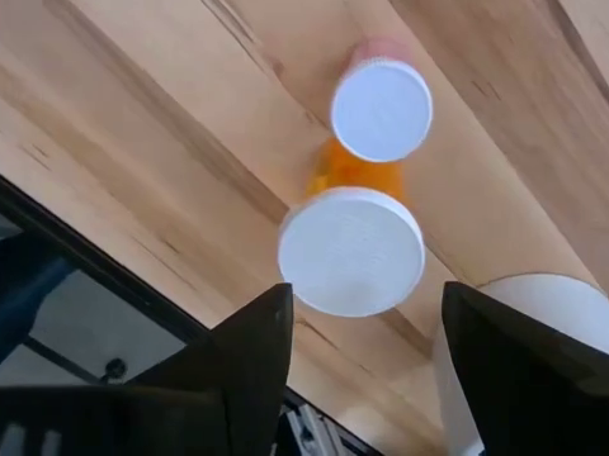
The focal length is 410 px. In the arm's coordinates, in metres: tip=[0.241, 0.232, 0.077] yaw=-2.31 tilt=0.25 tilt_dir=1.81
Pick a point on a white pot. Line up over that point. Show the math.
White pot: pixel (570, 310)
Spot straight below the gripper: (377, 274)
Gap right in the picture ≈ 0.089 m
Gap up in the picture ≈ -0.059 m
Picture right, in the arm's axes = (cos(yaw), sin(yaw)) = (cos(-2.31), sin(-2.31)) = (-0.674, -0.739)
Picture up, in the arm's axes = (-sin(yaw), cos(yaw)) = (0.739, -0.674)
Move = gap right × picture right + gap up × picture up = 0.089 × (-0.674, -0.739) + (-0.059) × (0.739, -0.674) = (-0.104, -0.026) m
Target = tip + move = (0.241, 0.232) + (-0.104, -0.026) = (0.137, 0.206) m
Length of the move = √((-0.104)² + (-0.026)²) = 0.107 m
Lined up before moving (within 0.02 m)? 0.107 ≥ 0.02, so no
